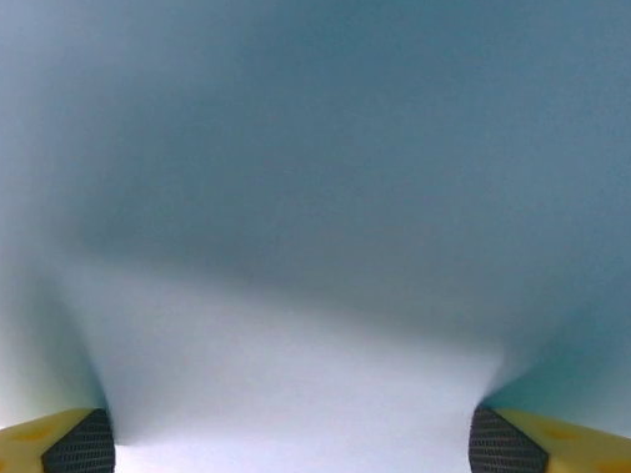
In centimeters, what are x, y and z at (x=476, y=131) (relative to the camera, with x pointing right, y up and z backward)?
(2.2, 1.4, -6.8)

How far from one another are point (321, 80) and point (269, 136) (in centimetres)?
1.0

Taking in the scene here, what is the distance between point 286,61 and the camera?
0.207 feet

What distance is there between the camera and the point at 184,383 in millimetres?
88

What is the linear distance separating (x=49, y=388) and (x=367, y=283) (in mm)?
63

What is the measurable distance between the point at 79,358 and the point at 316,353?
0.140 feet

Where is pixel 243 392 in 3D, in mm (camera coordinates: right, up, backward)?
(-13, -29, -89)

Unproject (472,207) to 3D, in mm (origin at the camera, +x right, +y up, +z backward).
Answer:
(23, 4, -73)

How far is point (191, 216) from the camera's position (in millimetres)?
73

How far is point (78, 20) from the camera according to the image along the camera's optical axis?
60 millimetres

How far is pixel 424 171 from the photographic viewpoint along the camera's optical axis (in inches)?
2.78

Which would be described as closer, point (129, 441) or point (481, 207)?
point (481, 207)

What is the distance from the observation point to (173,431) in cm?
9.4

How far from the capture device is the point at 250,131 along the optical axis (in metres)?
0.067

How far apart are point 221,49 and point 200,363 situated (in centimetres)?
5.3

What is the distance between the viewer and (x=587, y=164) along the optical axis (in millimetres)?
71

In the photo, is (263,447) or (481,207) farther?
(263,447)

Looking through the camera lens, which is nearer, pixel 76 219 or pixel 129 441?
pixel 76 219

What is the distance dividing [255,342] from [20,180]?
0.045m

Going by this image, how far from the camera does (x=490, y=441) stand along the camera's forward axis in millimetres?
86
